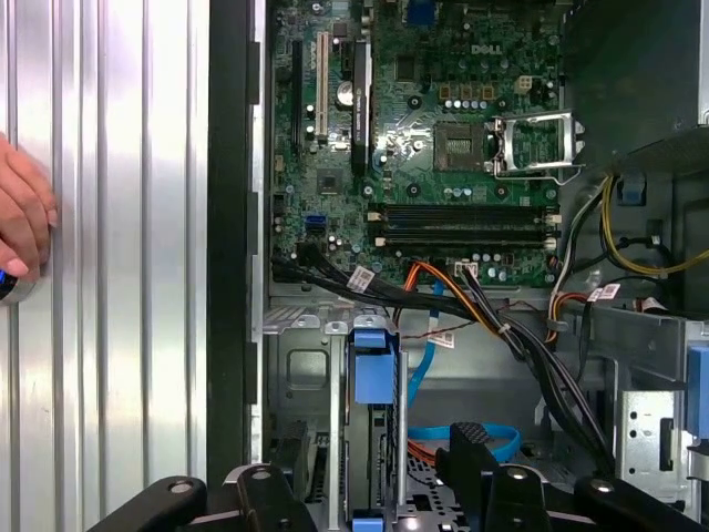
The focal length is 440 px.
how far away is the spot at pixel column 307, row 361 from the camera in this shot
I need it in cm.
~38.8 cm
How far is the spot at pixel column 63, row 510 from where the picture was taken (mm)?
~394 mm
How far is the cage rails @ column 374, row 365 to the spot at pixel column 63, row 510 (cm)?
~35.7 cm
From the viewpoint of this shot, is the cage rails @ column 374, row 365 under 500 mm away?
Yes
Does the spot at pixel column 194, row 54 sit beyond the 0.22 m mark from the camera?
Yes
